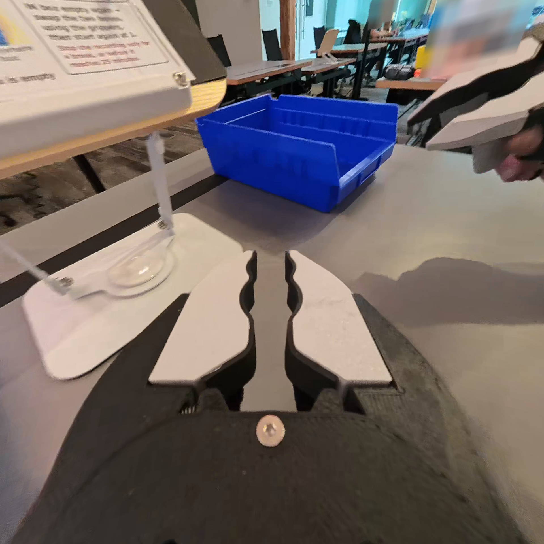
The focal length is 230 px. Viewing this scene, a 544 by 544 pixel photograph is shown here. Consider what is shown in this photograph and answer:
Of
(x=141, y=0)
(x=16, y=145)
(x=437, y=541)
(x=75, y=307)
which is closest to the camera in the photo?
(x=437, y=541)

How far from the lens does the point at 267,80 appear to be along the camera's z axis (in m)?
2.20

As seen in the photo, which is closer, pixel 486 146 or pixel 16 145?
pixel 16 145

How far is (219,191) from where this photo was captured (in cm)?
42.0

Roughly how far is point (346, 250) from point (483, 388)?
0.18 metres

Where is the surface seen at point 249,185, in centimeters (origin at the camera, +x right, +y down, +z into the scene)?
(-4.2, -16.2, 42.8)

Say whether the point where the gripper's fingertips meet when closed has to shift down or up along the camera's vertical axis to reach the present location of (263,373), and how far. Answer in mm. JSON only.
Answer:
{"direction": "down", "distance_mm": 97}

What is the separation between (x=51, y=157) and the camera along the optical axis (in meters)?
0.15

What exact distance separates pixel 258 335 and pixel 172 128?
4.44 metres

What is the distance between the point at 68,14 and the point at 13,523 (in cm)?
34.5

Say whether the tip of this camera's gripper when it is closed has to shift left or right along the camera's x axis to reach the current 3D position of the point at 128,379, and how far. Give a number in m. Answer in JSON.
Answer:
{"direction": "left", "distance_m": 0.039}

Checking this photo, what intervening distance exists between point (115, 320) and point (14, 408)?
0.09 meters

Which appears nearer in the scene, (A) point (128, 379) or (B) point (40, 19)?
(A) point (128, 379)

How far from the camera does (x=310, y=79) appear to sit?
2697 millimetres

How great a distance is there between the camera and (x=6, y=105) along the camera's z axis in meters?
0.12

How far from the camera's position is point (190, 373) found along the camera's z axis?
2.52 inches

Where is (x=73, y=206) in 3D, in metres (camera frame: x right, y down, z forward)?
(-0.362, -0.119, 0.416)

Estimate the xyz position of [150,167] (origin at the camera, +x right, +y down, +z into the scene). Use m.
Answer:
(-1.394, -1.199, 2.615)

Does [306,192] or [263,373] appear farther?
[306,192]

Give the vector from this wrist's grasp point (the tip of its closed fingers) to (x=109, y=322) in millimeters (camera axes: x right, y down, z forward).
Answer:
(-168, 62, 93)

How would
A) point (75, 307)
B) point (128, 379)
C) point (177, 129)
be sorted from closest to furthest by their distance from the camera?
point (128, 379)
point (75, 307)
point (177, 129)

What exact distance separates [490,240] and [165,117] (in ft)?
1.28

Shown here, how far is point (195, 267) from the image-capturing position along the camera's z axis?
28.3 cm

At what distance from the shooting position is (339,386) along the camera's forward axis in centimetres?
6.2

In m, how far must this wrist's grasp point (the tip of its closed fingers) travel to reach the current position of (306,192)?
0.24

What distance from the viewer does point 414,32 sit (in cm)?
479.3

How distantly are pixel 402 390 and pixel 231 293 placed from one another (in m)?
0.07
